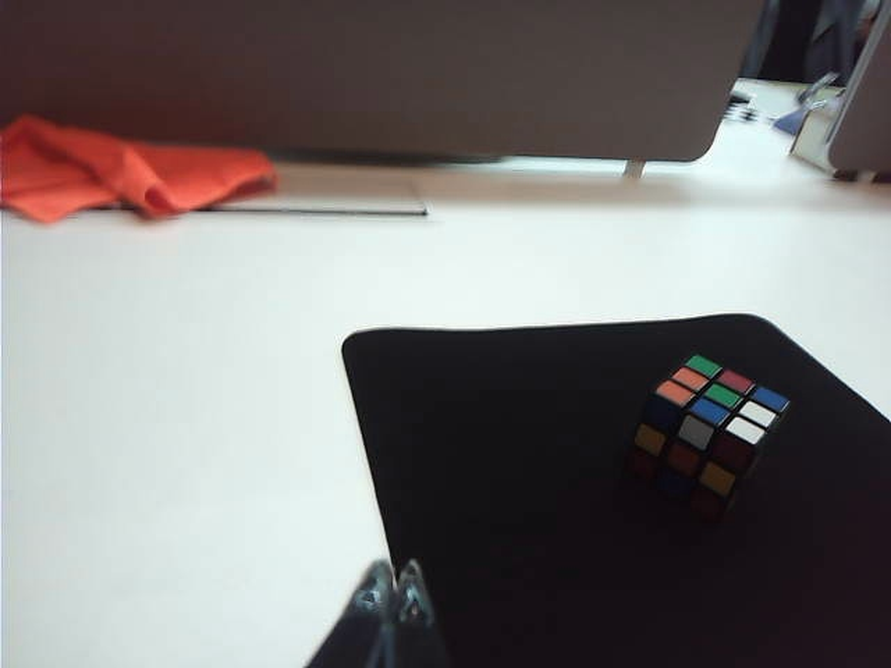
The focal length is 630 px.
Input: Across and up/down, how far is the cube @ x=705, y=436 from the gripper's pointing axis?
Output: Shift 13.4 centimeters to the right and 12.3 centimeters down.
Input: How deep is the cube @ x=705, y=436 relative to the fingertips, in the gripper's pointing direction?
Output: Around 19.6 centimeters forward.
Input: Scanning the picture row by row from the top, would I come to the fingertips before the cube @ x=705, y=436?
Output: No.
